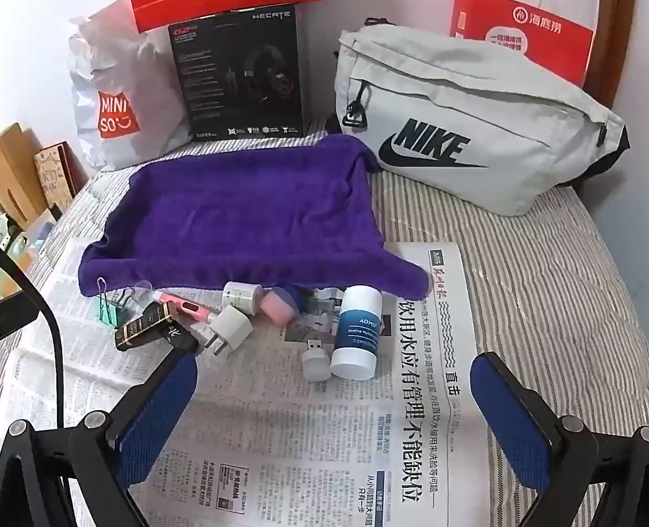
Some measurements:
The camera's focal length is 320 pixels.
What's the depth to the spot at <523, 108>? Close to 0.288 meters.
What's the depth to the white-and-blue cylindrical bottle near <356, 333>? Close to 0.248 meters.
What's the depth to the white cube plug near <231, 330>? Close to 0.267 meters.
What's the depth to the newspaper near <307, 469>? Close to 0.207 meters.
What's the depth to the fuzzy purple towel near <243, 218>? Close to 0.385 meters.
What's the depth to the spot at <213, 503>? Close to 0.186 meters.
